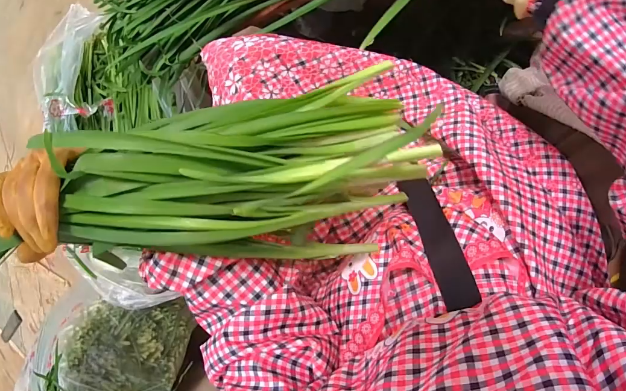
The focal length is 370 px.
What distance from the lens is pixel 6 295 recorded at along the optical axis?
4.753 feet

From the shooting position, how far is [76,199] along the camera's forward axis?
8.29 inches

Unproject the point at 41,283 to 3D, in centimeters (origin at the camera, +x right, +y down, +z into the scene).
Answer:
(-120.6, 33.2, 128.6)

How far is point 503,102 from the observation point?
0.580 meters

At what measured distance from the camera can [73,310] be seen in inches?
27.93

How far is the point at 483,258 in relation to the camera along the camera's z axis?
0.286 m

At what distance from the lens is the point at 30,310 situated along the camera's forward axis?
140.3 centimetres

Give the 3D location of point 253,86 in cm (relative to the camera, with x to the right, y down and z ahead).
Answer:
(-6.3, -11.9, 38.6)

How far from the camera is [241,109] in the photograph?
239 millimetres

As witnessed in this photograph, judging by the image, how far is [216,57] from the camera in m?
0.403

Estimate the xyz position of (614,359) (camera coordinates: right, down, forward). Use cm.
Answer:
(16.7, 7.9, 13.6)

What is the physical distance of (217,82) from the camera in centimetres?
40.6
